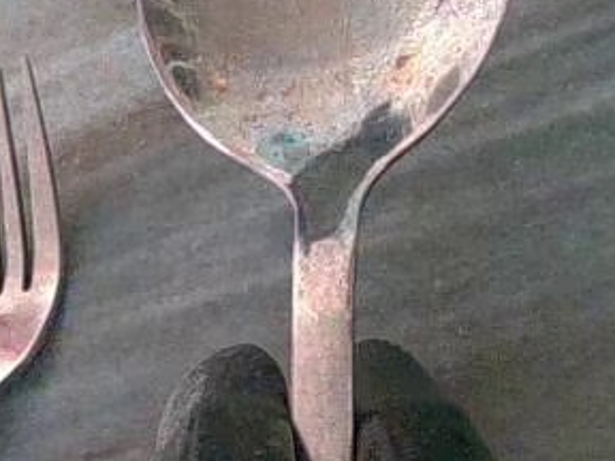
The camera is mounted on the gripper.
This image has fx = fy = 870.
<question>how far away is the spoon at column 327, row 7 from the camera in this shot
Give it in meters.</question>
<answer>It's 0.117m away.</answer>
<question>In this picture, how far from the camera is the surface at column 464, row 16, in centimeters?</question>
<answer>Looks like 11.1cm.</answer>
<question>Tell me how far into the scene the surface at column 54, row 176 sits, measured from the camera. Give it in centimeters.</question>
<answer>About 12.6cm.</answer>
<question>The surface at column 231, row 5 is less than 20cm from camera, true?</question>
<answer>yes</answer>
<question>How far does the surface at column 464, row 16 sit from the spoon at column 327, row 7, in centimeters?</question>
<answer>I get 1.8cm.</answer>
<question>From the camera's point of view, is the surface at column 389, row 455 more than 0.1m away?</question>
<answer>no</answer>
